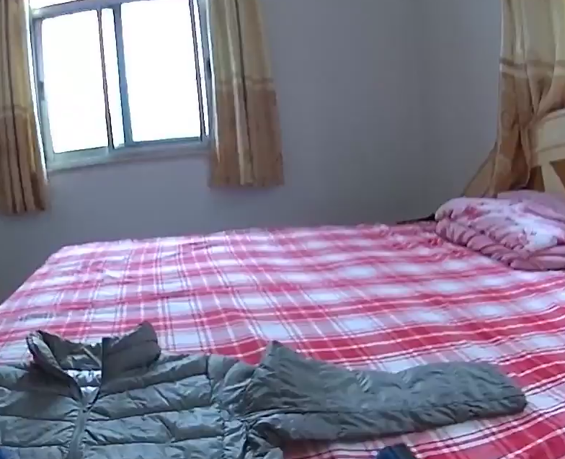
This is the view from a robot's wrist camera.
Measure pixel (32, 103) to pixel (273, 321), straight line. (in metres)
2.00
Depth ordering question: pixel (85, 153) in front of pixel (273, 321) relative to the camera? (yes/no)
No.
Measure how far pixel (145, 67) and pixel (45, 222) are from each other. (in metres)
1.05
